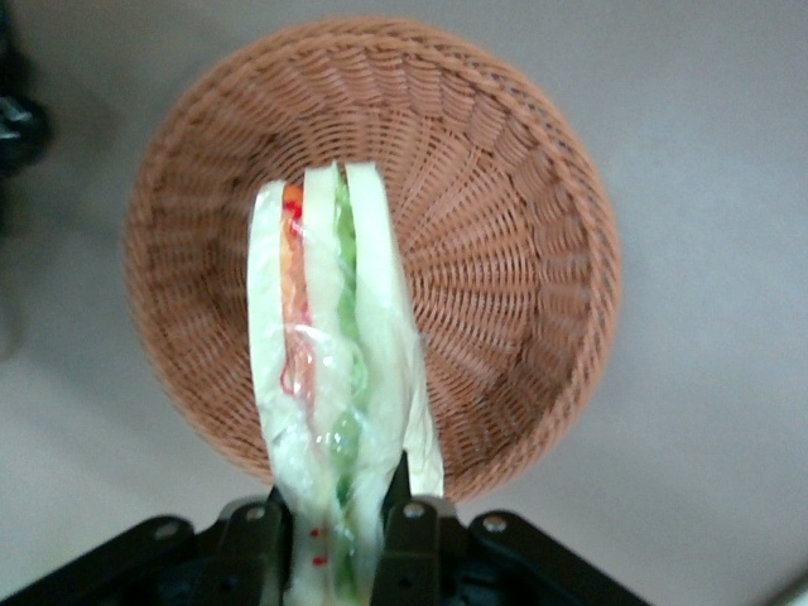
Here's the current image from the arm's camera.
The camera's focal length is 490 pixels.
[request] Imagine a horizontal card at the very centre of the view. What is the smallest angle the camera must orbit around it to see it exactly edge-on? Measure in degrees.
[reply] 72
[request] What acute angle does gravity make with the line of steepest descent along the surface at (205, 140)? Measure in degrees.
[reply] 33
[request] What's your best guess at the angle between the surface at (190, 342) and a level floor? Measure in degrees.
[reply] 56
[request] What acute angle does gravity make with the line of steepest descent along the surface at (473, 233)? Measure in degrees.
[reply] 88
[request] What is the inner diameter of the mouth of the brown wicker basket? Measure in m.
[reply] 0.266
